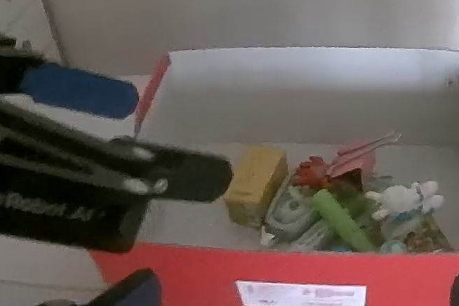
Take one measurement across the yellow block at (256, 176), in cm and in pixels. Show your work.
Physical size ≈ 7.2 cm
Opposite edges: (232, 221), (273, 146)
Size in the image = √((273 - 232)² + (221 - 146)²) = 85 px
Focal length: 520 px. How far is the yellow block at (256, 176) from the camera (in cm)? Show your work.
Depth = focal length × physical size / size in the image = 520 × 7.2 / 85 = 44.0 cm
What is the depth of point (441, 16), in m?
1.199
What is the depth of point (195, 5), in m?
1.196
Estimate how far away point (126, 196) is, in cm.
12.8
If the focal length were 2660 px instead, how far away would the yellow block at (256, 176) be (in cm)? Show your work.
Depth = focal length × physical size / size in the image = 2660 × 7.2 / 85 = 225.3 cm
